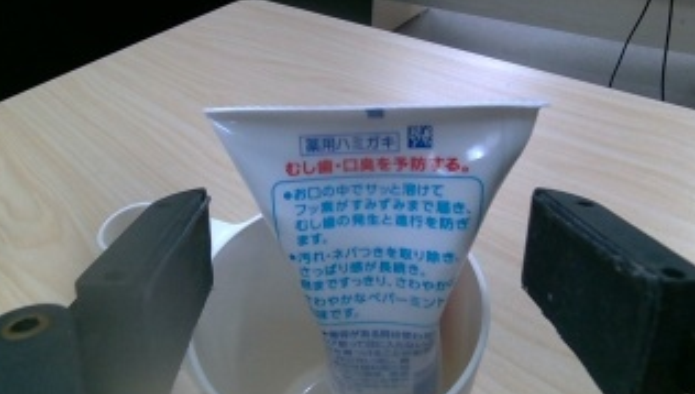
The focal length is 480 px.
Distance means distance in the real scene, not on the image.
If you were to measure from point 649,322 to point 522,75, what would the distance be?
1.168 feet

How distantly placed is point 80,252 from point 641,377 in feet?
0.94

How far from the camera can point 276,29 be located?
1.677 ft

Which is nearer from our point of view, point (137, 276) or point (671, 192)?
point (137, 276)

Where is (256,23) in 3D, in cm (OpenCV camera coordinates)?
(-10.3, -19.6, 53.1)

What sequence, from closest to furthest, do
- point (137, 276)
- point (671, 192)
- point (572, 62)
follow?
point (137, 276) < point (671, 192) < point (572, 62)

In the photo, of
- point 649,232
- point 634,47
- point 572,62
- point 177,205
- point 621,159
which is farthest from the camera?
point 572,62

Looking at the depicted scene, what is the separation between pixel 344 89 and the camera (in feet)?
1.31

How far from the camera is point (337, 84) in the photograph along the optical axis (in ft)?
1.34

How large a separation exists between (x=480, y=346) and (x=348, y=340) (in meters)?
0.03

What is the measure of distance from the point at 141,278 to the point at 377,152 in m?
0.05

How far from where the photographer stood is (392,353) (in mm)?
104

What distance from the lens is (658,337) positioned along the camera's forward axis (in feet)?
0.23

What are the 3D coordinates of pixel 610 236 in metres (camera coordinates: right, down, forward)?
(0.043, 0.006, 0.080)

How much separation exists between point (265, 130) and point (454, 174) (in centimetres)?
3.7

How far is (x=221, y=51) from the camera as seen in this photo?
0.48 metres

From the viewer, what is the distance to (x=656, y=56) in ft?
4.13

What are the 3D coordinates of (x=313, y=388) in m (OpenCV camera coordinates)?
(-0.015, 0.081, 0.202)

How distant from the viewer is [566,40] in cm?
144.4

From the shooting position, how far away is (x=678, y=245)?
250 mm

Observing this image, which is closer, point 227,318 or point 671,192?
point 227,318

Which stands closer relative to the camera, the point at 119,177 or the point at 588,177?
the point at 588,177

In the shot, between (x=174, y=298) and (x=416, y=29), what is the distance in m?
1.83
